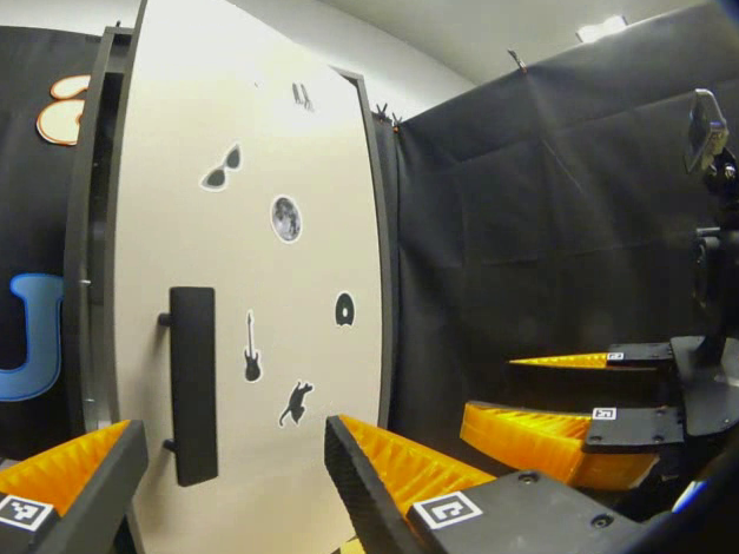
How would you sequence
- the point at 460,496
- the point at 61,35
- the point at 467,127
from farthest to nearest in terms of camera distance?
the point at 467,127 > the point at 61,35 > the point at 460,496

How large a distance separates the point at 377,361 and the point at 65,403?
0.633 m

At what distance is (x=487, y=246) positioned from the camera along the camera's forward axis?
3.821ft

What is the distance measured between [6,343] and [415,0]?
273.8cm

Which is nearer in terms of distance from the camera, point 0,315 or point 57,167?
point 0,315

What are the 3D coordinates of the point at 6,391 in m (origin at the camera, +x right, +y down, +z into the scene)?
(-0.674, 0.294, 0.452)

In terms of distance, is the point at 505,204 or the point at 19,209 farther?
the point at 505,204

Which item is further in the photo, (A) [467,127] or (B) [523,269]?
(A) [467,127]

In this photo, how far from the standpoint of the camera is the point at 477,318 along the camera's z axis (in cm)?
114.9

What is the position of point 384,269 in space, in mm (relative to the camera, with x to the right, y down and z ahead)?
(22, -11, 520)

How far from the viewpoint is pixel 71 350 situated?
264mm

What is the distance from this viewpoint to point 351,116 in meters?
0.489

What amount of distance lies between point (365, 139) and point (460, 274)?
78.7 cm

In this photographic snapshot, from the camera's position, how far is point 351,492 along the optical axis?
11.2cm

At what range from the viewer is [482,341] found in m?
1.122

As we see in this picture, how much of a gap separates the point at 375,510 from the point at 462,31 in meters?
2.898

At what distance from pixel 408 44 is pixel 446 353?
237.9cm

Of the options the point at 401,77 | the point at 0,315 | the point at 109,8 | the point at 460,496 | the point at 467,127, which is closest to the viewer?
the point at 460,496

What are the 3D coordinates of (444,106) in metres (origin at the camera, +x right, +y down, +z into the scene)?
(0.345, -0.717, 1.324)

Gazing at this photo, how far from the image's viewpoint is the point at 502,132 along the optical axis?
1.136m

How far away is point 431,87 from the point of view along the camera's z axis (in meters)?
2.299

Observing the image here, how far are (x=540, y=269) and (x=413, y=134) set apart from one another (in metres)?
0.793

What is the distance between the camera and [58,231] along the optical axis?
0.565 m
